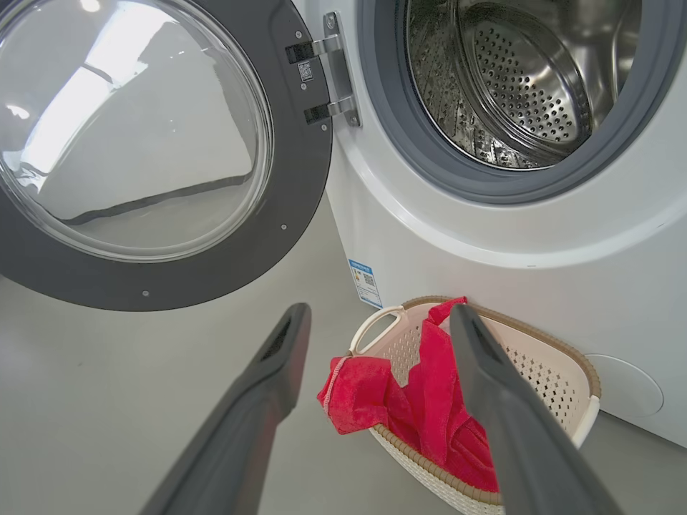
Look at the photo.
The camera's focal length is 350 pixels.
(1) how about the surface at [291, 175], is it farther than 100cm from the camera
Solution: No
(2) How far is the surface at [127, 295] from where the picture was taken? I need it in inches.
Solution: 19.4in
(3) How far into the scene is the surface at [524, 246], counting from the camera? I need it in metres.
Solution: 0.435m
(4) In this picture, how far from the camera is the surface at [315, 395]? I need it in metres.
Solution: 0.644m
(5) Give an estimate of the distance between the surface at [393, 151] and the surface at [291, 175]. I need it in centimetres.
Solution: 15.2cm
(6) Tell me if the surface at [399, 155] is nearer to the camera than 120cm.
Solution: Yes
